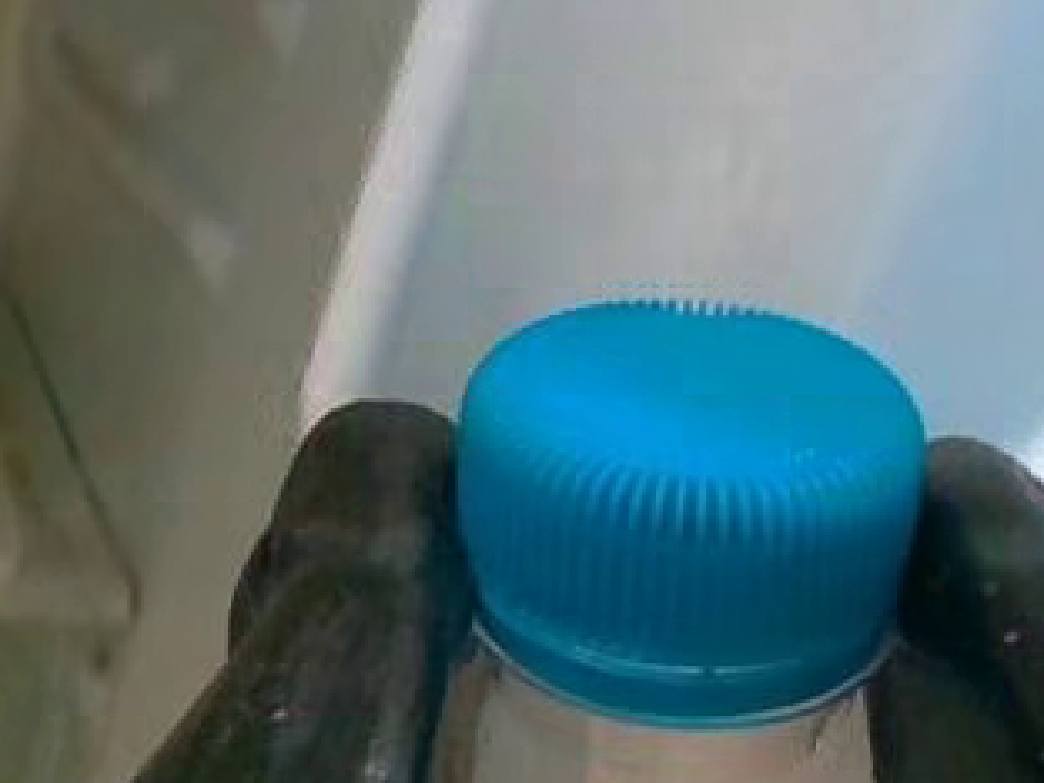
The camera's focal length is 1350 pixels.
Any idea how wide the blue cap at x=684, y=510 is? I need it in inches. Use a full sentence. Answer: Measured across, the blue cap at x=684, y=510 comes to 1.1 in.
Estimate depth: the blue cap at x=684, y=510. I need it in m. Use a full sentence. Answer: Looking through the camera, the blue cap at x=684, y=510 is about 0.076 m away.
